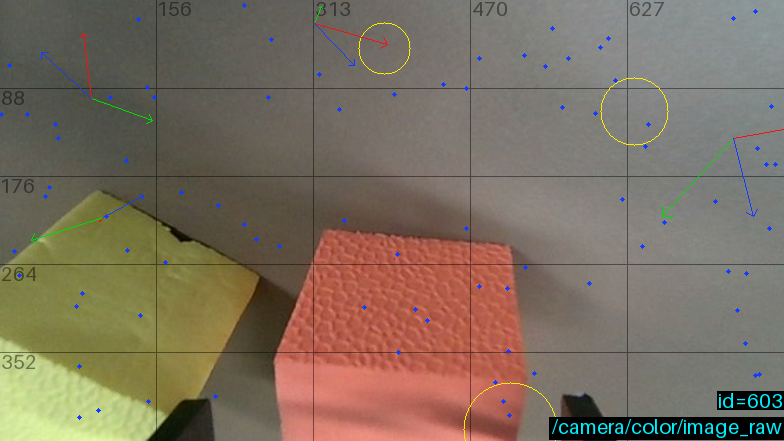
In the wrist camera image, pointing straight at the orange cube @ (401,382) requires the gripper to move up.
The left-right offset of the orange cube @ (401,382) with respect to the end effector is 5 mm to the right.
